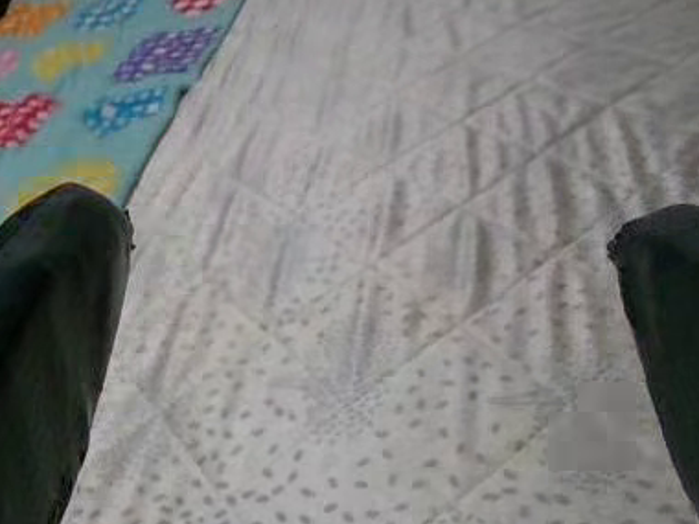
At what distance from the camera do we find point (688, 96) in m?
0.674

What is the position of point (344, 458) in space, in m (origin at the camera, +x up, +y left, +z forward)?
(-0.120, 0.004, 0.471)

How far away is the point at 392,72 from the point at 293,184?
0.205 m

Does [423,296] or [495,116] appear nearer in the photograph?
[423,296]

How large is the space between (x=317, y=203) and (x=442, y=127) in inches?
5.75

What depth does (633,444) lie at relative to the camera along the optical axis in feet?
1.450

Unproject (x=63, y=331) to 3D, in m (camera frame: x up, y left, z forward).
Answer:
(-0.007, 0.030, 0.078)

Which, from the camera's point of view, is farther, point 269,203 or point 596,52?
point 596,52

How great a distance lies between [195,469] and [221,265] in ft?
0.629

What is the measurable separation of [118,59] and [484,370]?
2.352 feet

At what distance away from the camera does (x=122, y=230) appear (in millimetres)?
99

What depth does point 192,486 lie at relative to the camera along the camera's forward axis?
0.481 meters

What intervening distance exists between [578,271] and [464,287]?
0.081 meters

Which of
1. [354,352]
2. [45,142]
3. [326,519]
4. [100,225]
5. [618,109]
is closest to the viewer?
[100,225]

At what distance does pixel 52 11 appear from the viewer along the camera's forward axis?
1162 mm

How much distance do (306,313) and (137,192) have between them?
0.892 ft

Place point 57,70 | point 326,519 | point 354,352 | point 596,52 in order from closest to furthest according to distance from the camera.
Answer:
1. point 326,519
2. point 354,352
3. point 596,52
4. point 57,70

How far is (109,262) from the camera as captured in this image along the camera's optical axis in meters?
0.093

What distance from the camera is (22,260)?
75 millimetres

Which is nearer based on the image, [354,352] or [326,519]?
[326,519]

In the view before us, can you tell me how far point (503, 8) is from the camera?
87.3 centimetres

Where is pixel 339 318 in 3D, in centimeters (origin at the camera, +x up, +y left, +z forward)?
(-4.1, 0.8, 55.8)

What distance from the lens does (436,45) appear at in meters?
0.837
